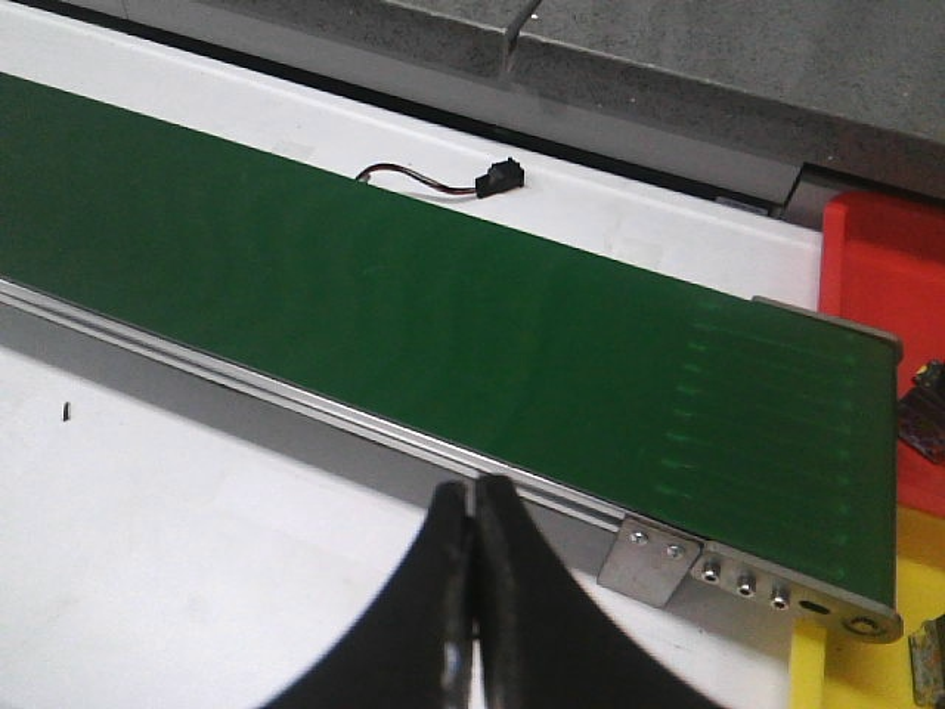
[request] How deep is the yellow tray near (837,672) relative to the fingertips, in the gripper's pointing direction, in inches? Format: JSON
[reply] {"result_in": 6.6}
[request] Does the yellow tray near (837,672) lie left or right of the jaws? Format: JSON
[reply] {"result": "right"}
